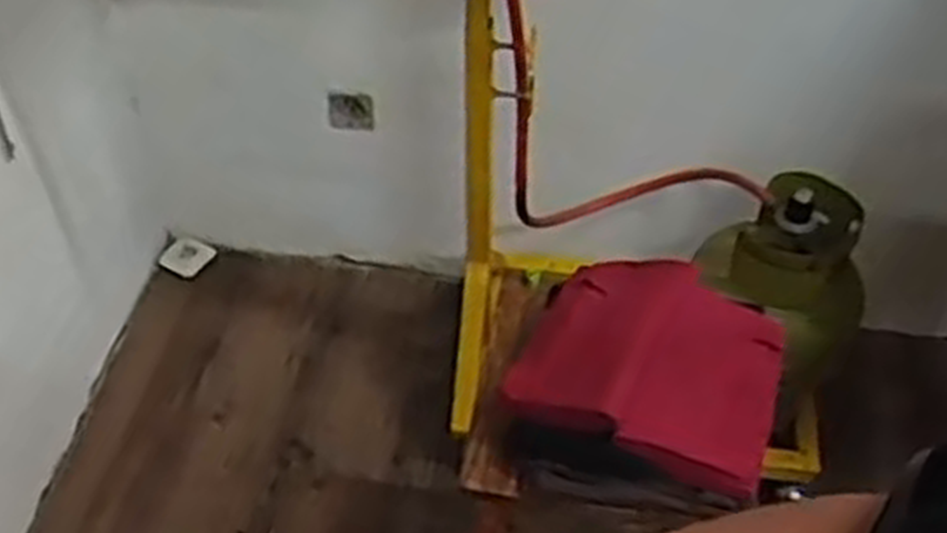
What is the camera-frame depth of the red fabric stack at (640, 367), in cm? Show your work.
Edge pixels: (513, 360), (776, 419)
Real size parallel to the image plane: about 29.4 cm
Size in pixels = sqrt((776 - 513)^2 + (419 - 360)^2) = 270 px
Focal length: about 1210 px
Distance = focal length * real size / size in pixels = 1210 * 29.4 / 270 = 131.8 cm
